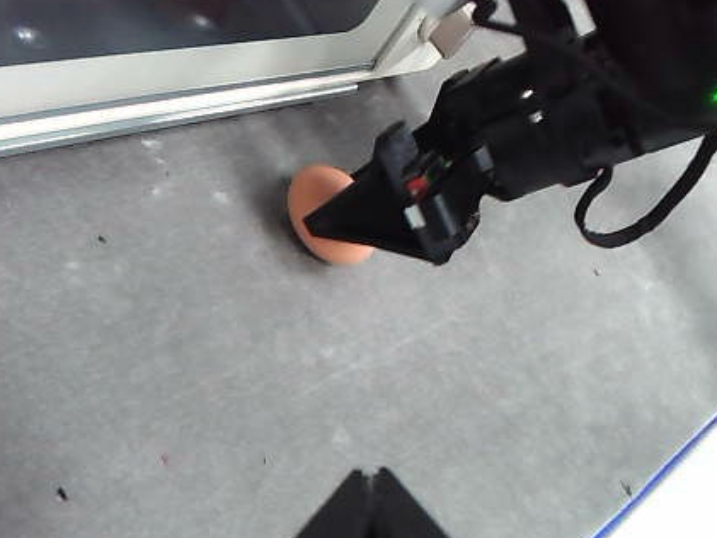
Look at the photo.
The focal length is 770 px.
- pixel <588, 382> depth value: 48.8 cm
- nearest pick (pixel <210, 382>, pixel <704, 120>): pixel <704, 120>
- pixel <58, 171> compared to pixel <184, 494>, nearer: pixel <184, 494>
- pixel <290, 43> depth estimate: 41.1 cm
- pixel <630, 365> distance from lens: 51.9 cm
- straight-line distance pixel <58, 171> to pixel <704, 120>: 28.9 cm
